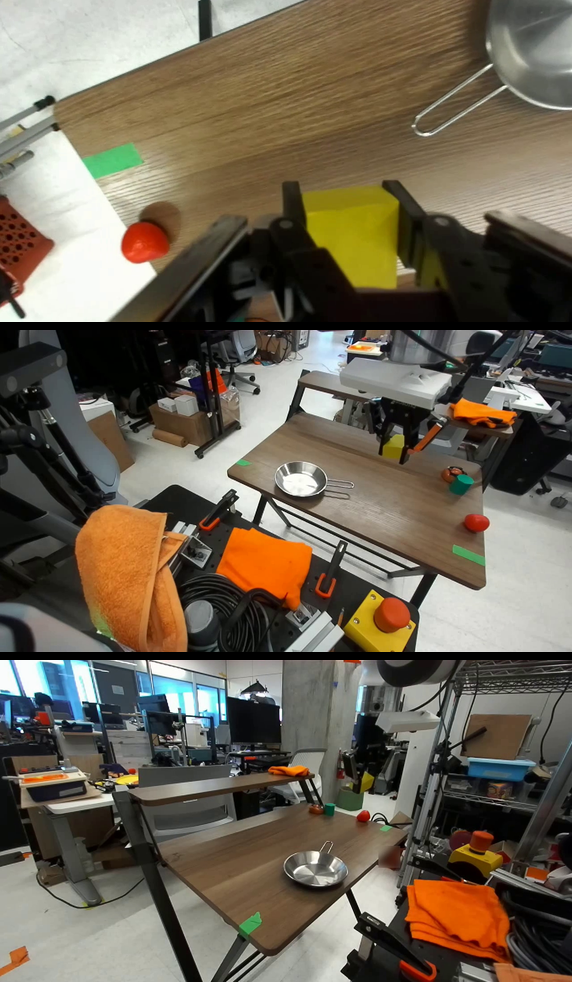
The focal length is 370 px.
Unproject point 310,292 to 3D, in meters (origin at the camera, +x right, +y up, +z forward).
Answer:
(0.006, -0.031, 0.087)

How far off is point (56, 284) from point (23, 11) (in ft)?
3.27

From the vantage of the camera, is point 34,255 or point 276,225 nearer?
point 276,225

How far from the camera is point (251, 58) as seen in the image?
30.4 cm

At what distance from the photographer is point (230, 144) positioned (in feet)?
1.11

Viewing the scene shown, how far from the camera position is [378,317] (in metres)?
0.08

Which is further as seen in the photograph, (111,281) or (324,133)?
(111,281)

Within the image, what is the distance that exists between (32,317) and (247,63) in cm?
176.8

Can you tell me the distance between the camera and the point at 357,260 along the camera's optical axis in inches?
5.57

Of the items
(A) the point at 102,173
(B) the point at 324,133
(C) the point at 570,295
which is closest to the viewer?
(C) the point at 570,295

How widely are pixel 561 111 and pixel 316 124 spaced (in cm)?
19.1

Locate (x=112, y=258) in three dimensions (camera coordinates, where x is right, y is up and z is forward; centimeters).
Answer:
(-62.9, -35.5, 133.6)

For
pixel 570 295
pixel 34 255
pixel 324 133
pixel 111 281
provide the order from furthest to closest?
pixel 111 281 > pixel 34 255 > pixel 324 133 > pixel 570 295

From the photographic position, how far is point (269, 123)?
0.33 metres

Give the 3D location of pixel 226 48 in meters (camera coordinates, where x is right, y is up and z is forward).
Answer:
(-0.048, 0.091, 0.302)

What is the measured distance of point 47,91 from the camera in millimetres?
1082

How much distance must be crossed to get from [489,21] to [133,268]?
137.6 centimetres

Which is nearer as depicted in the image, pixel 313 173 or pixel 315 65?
pixel 315 65

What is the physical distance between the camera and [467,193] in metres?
0.34

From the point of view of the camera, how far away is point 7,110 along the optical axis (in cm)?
112.3

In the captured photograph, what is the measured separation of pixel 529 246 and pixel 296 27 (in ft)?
0.76

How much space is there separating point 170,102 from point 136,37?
78.2 cm

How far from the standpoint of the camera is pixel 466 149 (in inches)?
12.61
